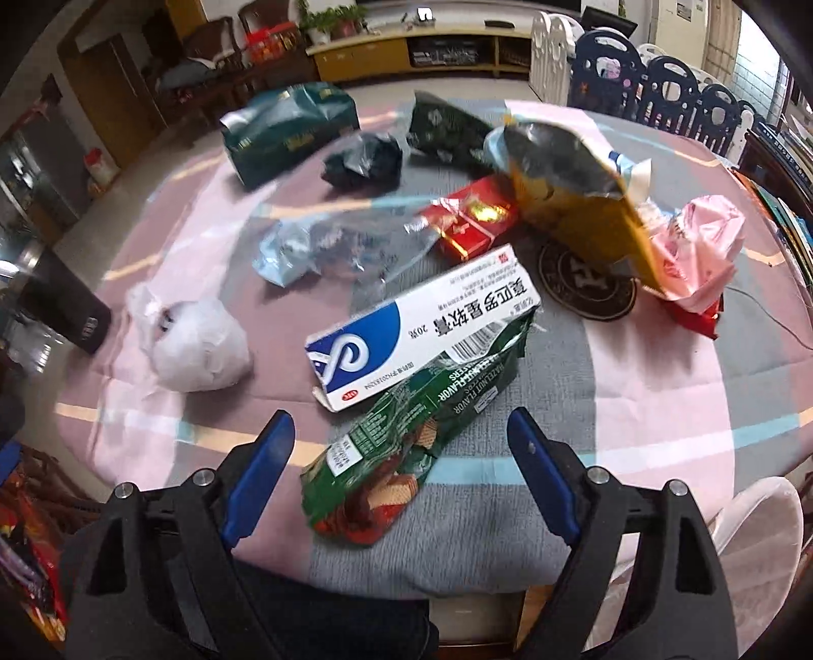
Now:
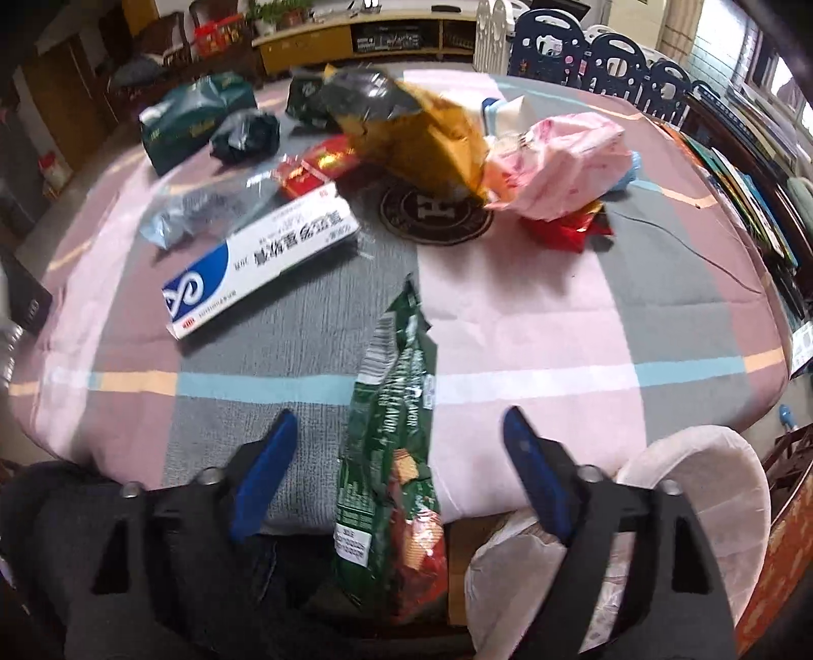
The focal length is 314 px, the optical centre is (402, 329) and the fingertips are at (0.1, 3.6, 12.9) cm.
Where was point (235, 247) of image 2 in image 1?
[408, 310]
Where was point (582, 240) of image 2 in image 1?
[713, 325]
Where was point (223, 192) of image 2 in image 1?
[368, 233]
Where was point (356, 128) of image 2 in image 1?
[541, 191]
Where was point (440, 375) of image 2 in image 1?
[609, 450]
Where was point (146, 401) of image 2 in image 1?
[287, 475]
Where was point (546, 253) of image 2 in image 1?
[677, 330]
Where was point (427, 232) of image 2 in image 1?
[587, 304]
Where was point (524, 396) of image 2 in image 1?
[664, 464]
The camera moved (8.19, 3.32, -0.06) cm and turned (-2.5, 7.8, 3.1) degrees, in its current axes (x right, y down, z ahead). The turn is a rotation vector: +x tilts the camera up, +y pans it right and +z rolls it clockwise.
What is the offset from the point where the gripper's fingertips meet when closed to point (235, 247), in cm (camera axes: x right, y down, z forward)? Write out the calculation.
Same point in image 1: (408, 310)
Lens distortion: too large to triangulate
Estimated depth ≈ 16.8 cm
Right of the camera ≈ -10.2 cm
Down from the camera ≈ -5.0 cm
Offset = (right, down, depth) − fingertips = (-10.2, -5.0, 16.8) − (0.1, 3.6, 12.9) = (-10.3, -8.6, 3.9) cm
Is that point where the fingertips would close? no
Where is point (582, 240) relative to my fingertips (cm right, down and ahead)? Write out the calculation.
Same point in image 1: (713, 325)
Lens distortion: too large to triangulate
Estimated depth ≈ 15.6 cm
Right of the camera ≈ 10.5 cm
Down from the camera ≈ -5.2 cm
Offset = (right, down, depth) − fingertips = (10.5, -5.2, 15.6) − (0.1, 3.6, 12.9) = (10.4, -8.8, 2.7) cm
Is that point where the fingertips would close? no
